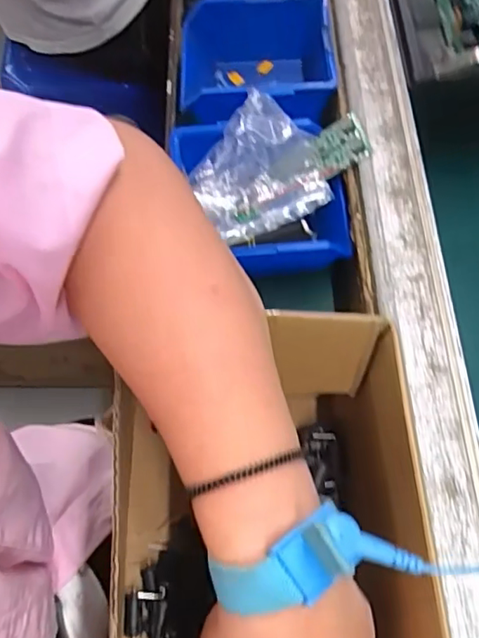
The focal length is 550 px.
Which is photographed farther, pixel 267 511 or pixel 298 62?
pixel 298 62

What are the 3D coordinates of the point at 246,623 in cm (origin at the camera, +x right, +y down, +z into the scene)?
(0.3, 11.5, 21.2)

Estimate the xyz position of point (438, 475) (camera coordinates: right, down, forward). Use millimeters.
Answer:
(115, 90, 319)

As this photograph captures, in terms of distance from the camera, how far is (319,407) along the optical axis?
1.278 ft

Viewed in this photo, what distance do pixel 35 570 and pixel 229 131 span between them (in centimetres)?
31.0

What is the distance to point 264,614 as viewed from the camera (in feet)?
0.683

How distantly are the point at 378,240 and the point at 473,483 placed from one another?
170mm

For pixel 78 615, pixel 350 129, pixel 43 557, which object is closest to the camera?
pixel 43 557

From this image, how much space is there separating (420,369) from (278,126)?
203 mm

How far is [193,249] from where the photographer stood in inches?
9.55

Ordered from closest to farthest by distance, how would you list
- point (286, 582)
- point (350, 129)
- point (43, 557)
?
1. point (286, 582)
2. point (43, 557)
3. point (350, 129)

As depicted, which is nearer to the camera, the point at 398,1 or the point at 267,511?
the point at 267,511

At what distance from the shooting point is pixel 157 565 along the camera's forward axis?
33.7 cm

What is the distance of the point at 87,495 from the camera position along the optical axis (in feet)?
1.347

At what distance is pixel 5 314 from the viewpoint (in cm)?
23.5

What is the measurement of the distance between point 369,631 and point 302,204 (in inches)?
11.03

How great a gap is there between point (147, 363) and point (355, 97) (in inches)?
12.32

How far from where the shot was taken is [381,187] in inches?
15.84

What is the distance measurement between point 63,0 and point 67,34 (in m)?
0.069

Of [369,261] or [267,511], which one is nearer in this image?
[267,511]

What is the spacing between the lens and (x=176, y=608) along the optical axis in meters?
0.316

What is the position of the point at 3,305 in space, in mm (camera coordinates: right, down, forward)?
(-97, -6, 229)

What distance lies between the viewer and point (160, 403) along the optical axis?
0.750ft
